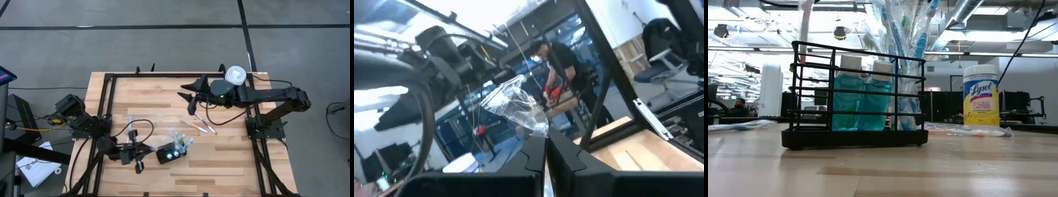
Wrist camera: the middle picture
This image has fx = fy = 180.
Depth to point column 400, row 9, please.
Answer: That's 2.00 metres.
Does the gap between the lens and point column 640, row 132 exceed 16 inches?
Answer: Yep
